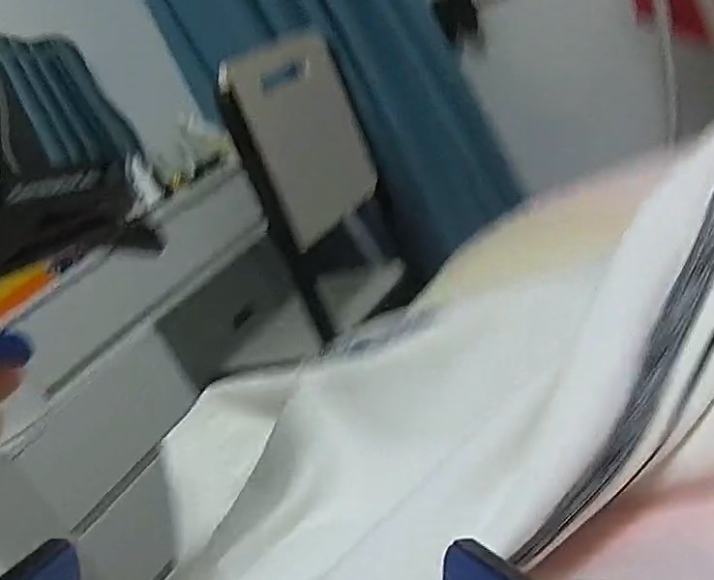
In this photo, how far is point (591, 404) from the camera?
314mm

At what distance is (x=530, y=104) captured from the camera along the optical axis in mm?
1784

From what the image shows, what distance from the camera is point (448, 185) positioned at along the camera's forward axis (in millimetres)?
1879

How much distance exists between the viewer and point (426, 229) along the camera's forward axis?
1974 mm

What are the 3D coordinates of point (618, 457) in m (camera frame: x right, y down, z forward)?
(0.118, 0.071, 0.300)

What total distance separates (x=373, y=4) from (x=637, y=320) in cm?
155.1

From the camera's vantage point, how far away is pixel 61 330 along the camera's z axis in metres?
1.13

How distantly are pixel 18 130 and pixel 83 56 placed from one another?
1.141 feet

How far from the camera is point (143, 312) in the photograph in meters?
1.28

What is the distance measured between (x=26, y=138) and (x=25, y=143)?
0.043 ft

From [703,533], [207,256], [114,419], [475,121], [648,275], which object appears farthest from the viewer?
[475,121]

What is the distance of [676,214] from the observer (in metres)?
0.35

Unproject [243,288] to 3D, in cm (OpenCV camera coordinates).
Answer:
(-32.9, -0.6, 208.6)

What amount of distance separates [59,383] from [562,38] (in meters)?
1.38

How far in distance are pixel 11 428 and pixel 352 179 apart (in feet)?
2.79

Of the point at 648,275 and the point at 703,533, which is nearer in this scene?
the point at 703,533

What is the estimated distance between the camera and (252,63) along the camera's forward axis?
128.8cm

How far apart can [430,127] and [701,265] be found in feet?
5.08

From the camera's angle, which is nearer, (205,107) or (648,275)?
(648,275)

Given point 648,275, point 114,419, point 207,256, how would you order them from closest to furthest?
point 648,275 < point 114,419 < point 207,256

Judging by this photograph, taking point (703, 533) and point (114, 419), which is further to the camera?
point (114, 419)

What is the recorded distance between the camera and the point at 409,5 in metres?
1.70

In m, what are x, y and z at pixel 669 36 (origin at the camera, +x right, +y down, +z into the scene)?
(0.609, -0.500, 1.247)
